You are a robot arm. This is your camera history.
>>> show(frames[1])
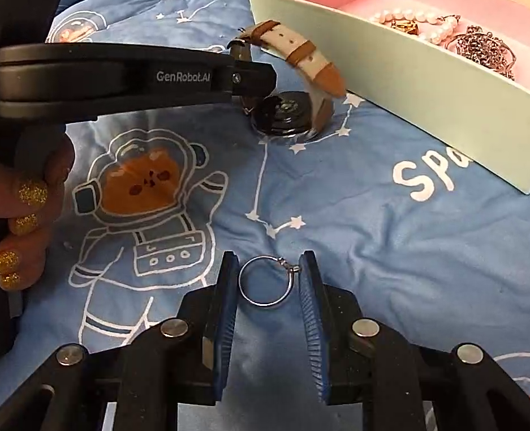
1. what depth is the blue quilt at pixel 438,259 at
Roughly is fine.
5 inches
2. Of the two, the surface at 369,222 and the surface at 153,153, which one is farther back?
the surface at 153,153
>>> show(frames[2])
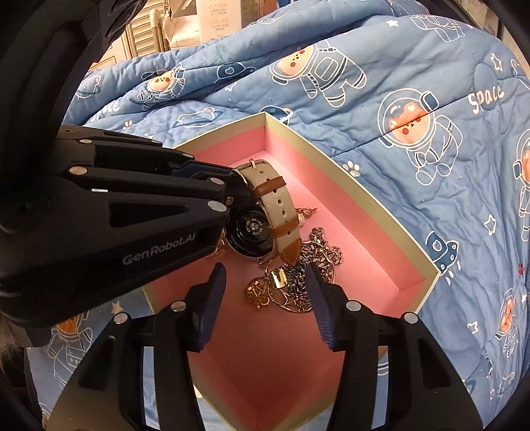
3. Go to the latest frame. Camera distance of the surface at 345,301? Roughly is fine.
3 inches
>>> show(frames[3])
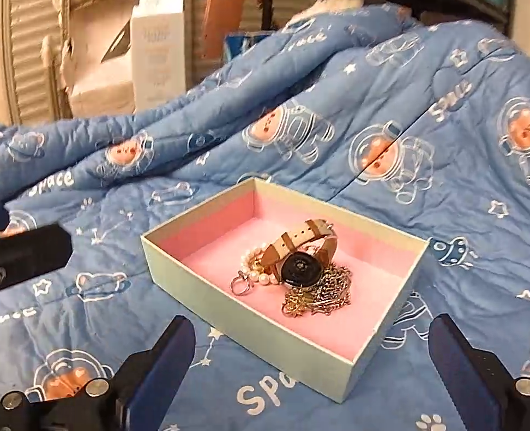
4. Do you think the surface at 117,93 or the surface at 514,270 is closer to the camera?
the surface at 514,270
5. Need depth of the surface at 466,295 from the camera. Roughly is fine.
10 inches
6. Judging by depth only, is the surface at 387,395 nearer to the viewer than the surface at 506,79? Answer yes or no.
yes
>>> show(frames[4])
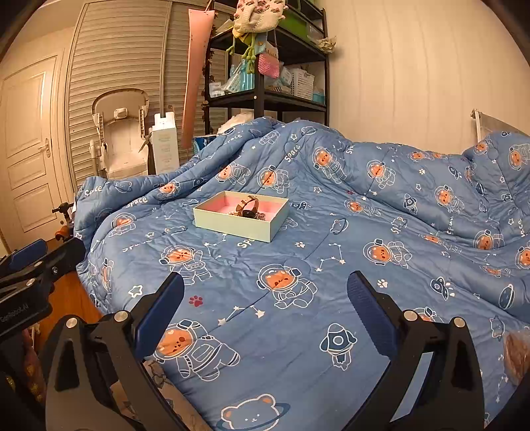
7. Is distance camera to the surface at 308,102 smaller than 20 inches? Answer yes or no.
no
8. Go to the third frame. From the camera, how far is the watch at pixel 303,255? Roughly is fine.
11 inches
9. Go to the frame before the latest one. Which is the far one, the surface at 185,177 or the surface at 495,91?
the surface at 185,177
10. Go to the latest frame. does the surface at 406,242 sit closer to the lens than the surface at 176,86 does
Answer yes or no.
yes
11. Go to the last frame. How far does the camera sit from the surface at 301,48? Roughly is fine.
41 inches
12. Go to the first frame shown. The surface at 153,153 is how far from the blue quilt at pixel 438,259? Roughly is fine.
6 inches
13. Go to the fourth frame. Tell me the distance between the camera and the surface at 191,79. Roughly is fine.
35 inches
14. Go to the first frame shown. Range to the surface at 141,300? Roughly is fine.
5 inches
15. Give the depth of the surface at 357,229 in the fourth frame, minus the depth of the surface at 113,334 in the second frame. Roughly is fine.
16 inches
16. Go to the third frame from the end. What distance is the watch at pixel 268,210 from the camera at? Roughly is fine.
4 inches
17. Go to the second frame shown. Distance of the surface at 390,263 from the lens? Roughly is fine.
5 inches
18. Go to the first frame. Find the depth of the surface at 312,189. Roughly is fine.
6 inches
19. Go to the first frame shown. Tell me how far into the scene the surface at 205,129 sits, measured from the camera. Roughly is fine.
7 inches
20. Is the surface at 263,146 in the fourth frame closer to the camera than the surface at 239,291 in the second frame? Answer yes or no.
no
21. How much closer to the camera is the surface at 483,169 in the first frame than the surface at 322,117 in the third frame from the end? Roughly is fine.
3 inches
